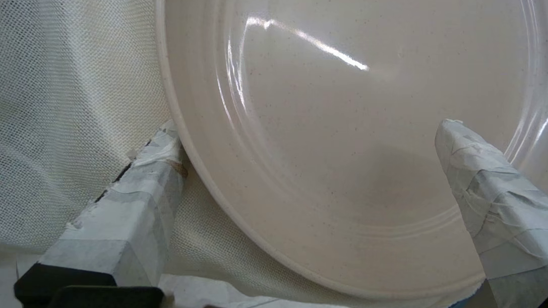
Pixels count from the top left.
How far apart are the surface at <391, 43> and the plate at <371, 114> in real space, point to point in cm?
Answer:
3.7 cm
Estimate the true distance between the surface at <465, 96> and the surface at <516, 65>. (Unit: cm)
Answer:
3.6 cm
I want to know how far the surface at <379, 16> is from the surface at <344, 24>. (Unit: cm)
Answer:
2.0 cm
